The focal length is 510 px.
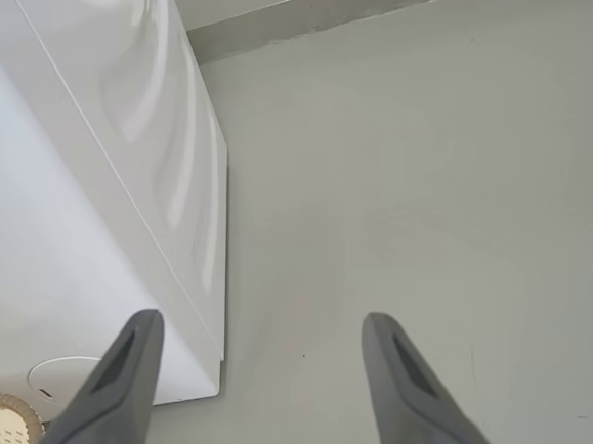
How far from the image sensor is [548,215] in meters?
0.55

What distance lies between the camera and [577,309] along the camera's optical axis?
0.46 metres

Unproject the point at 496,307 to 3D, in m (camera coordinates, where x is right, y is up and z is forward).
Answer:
(0.184, -0.080, 0.480)

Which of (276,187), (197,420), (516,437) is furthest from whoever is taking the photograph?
(276,187)

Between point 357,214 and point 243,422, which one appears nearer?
point 243,422

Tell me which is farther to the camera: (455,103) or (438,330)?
(455,103)

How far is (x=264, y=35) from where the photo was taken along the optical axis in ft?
3.06

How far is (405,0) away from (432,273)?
599 mm

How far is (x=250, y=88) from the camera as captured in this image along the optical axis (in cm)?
88.6

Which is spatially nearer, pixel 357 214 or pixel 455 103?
pixel 357 214

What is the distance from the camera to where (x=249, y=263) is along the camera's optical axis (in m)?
0.59

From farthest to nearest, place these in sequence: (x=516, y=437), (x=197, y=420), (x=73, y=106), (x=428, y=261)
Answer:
(x=428, y=261) → (x=197, y=420) → (x=516, y=437) → (x=73, y=106)

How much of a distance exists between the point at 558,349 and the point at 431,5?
2.312 feet

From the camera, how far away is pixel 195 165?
53.6cm

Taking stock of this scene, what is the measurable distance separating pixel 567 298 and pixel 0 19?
1.586 feet

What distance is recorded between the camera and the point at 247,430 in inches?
17.53

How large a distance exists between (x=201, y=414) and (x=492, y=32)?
0.72 metres

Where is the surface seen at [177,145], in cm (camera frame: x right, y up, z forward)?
(-11.7, 7.5, 48.7)

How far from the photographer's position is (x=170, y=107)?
486mm

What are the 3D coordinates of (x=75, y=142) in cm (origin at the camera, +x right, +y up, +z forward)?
(-12.9, 4.7, 28.4)

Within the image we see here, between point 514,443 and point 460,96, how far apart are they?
48.8 centimetres

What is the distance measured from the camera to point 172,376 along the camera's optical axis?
1.406 ft

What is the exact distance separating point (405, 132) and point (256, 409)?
0.43m
